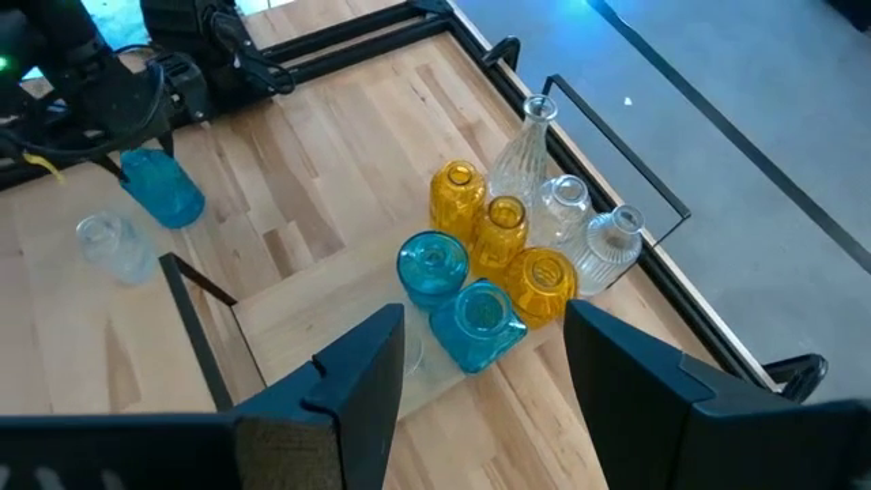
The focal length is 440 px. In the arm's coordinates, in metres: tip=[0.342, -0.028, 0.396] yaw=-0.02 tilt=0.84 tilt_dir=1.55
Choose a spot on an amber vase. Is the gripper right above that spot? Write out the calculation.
Amber vase: pixel (500, 226)
Where the gripper would land: (450, 439)
Gap right in the image ≈ 0.044 m
Gap up in the image ≈ 0.174 m
Image right, in the arm's axes = (cos(yaw), sin(yaw)) = (cos(-0.02), sin(-0.02)) = (1.000, -0.020)
Image up, in the arm's axes = (-sin(yaw), cos(yaw)) = (0.020, 1.000)
Move = gap right × image right + gap up × image up = 0.044 × (1.000, -0.020) + 0.174 × (0.020, 1.000) = (0.047, 0.173) m
Target = tip + move = (0.342, -0.028) + (0.047, 0.173) = (0.389, 0.145) m
Distance to move = √(0.047² + 0.173²) = 0.179 m
Lined up (within 0.02 m)? 0.179 ≥ 0.02, so no
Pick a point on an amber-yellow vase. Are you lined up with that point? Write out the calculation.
Amber-yellow vase: pixel (539, 285)
Where the gripper would land: (450, 439)
Gap right in the image ≈ 0.078 m
Gap up in the image ≈ 0.120 m
Image right, in the arm's axes = (cos(yaw), sin(yaw)) = (cos(-0.02), sin(-0.02)) = (1.000, -0.020)
Image up, in the arm's axes = (-sin(yaw), cos(yaw)) = (0.020, 1.000)
Move = gap right × image right + gap up × image up = 0.078 × (1.000, -0.020) + 0.120 × (0.020, 1.000) = (0.080, 0.118) m
Target = tip + move = (0.342, -0.028) + (0.080, 0.118) = (0.422, 0.090) m
Distance to move = √(0.080² + 0.118²) = 0.143 m
Lined up (within 0.02 m)? 0.143 ≥ 0.02, so no
